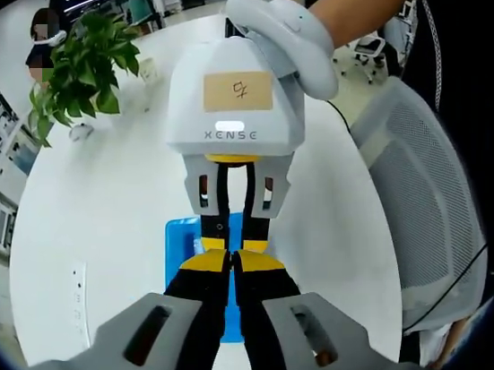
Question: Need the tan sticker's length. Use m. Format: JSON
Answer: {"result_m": 0.025}

